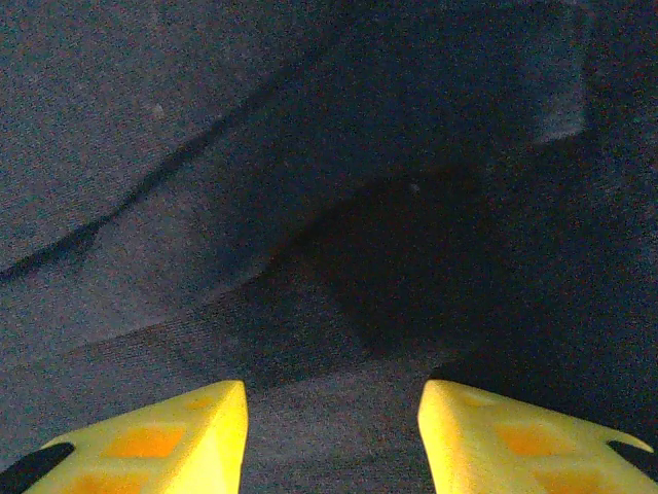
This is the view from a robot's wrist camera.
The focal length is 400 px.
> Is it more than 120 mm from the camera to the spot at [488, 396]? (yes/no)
No
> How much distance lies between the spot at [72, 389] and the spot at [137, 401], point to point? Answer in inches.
1.2
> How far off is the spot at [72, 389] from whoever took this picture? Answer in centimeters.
13.8
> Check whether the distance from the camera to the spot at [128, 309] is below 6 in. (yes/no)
Yes
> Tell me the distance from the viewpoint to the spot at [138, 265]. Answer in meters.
0.115
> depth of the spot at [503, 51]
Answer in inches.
2.8
